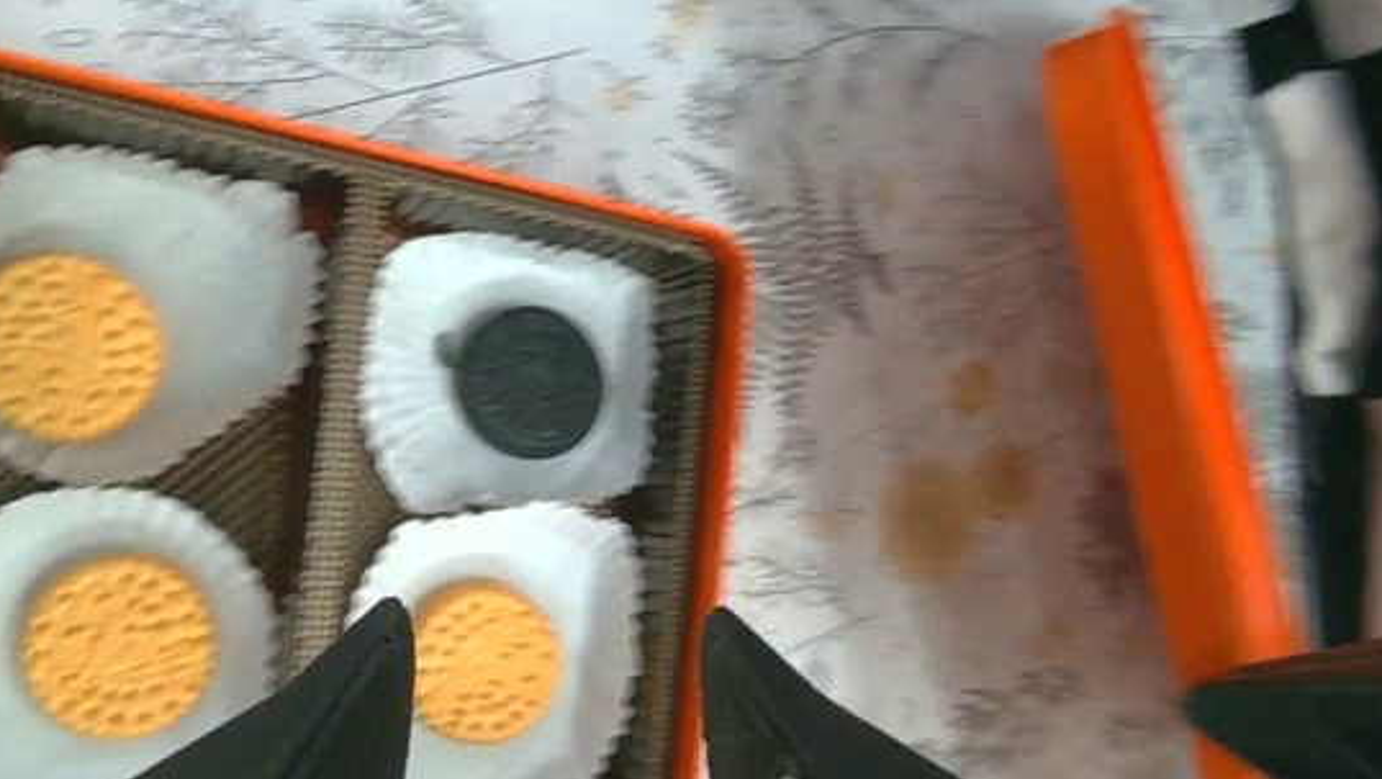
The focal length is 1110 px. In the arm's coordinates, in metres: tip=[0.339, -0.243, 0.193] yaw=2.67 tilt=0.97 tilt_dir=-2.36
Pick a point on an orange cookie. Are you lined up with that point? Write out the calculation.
Orange cookie: at (491, 649)
Where the gripper would land, going straight down: (334, 572)
Error right in the picture ≈ 0.053 m
Error up in the picture ≈ -0.025 m
Picture right, in the arm's axes = (cos(yaw), sin(yaw)) = (cos(2.67), sin(2.67)) = (-0.891, 0.454)
Picture up, in the arm's axes = (-sin(yaw), cos(yaw)) = (-0.454, -0.891)
Move = error right × picture right + error up × picture up = 0.053 × (-0.891, 0.454) + (-0.025) × (-0.454, -0.891) = (-0.036, 0.046) m
Goal = tip + move = (0.339, -0.243) + (-0.036, 0.046) = (0.303, -0.197) m
Length of the move = √((-0.036)² + 0.046²) = 0.058 m
Lined up (within 0.02 m)? 0.058 ≥ 0.02, so no
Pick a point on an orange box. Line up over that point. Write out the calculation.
Orange box: at (1193, 484)
Where the gripper would land, going straight down: (334, 572)
Error right in the picture ≈ 0.239 m
Error up in the picture ≈ 0.024 m
Picture right, in the arm's axes = (cos(yaw), sin(yaw)) = (cos(2.67), sin(2.67)) = (-0.891, 0.454)
Picture up, in the arm's axes = (-sin(yaw), cos(yaw)) = (-0.454, -0.891)
Move = error right × picture right + error up × picture up = 0.239 × (-0.891, 0.454) + 0.024 × (-0.454, -0.891) = (-0.224, 0.087) m
Goal = tip + move = (0.339, -0.243) + (-0.224, 0.087) = (0.115, -0.156) m
Length of the move = √((-0.224)² + 0.087²) = 0.240 m
Lined up before the move (within 0.02 m)? 0.240 ≥ 0.02, so no
